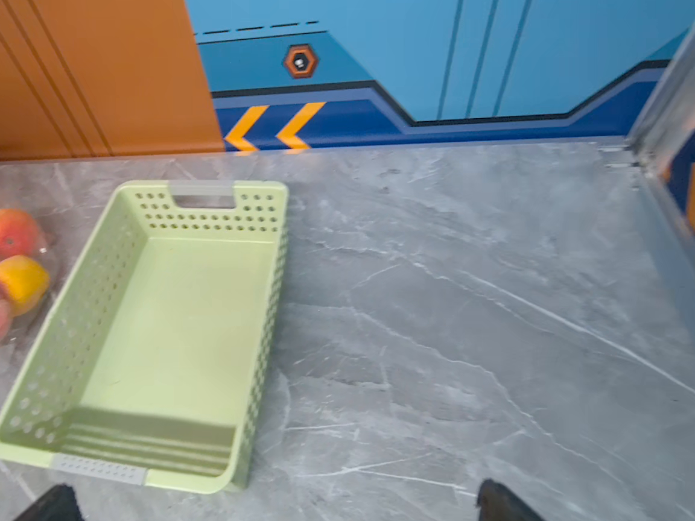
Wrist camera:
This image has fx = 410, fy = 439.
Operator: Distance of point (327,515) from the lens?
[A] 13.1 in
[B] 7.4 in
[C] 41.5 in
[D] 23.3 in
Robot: A
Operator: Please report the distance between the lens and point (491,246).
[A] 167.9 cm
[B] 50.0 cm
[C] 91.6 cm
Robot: B
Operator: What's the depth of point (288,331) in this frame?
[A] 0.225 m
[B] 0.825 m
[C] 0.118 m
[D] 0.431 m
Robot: D
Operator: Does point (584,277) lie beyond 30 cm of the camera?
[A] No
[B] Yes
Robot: B
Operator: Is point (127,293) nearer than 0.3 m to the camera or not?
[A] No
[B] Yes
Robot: A
